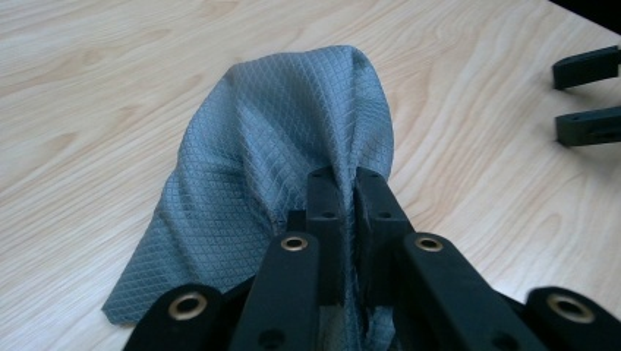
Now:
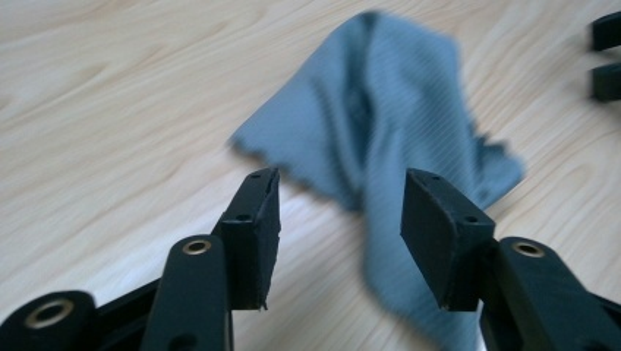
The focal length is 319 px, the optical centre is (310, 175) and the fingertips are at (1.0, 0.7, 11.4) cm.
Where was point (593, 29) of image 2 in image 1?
[554, 72]
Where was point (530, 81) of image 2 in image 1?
[502, 124]
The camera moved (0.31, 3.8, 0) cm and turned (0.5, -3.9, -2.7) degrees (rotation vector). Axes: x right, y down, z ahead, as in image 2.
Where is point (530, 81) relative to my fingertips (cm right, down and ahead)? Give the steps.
Match in image 1: (502, 124)
Lens distortion: small
Without the rotation = (502, 124) rotated by (-0.5, 3.9, 2.7) degrees = (535, 135)
Parallax in y = 135 - 81 = 54 px
Pixels from centre = 135 - 175 = -40 px
Depth = (focal length * move down - pixels from centre * move ahead) / parallax = (319 * 3.8 - (-40) * 0) / 54 = (1212.2 - 0) / 54 = 1212.2 / 54 = 22.4 cm
Right of the camera: about 15.6 cm
Down from the camera: about -6.7 cm
Offset = (right, down, depth) - fingertips = (15.6, -6.7, 22.4) - (1.0, 0.7, 11.4) = (14.6, -7.4, 11.0) cm
Between the fingers? no
